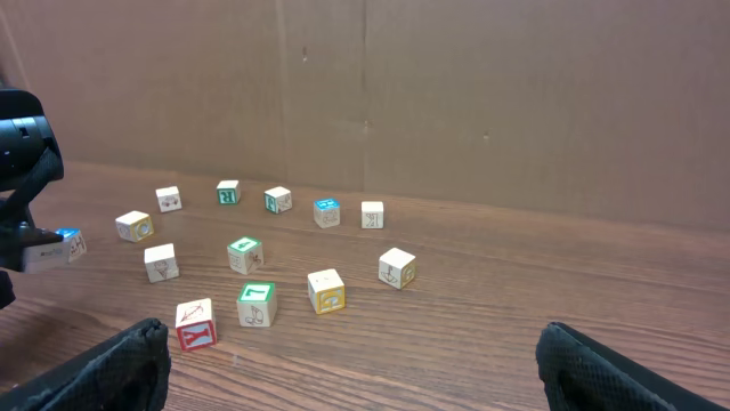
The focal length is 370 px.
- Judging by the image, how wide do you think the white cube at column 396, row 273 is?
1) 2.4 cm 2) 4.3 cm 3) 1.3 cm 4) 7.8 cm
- 2
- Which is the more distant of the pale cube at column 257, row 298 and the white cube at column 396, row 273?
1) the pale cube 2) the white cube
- 2
